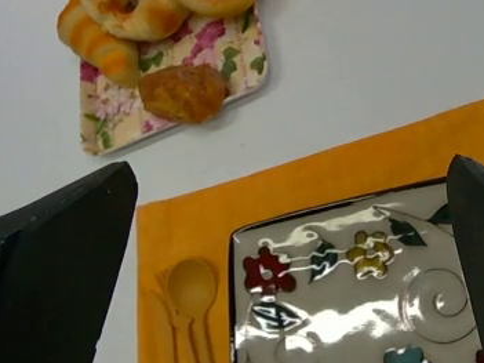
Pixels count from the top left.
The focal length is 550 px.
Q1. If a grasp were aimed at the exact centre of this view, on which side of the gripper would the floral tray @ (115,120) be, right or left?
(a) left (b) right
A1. a

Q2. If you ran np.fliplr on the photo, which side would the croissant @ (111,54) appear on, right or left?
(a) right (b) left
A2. a

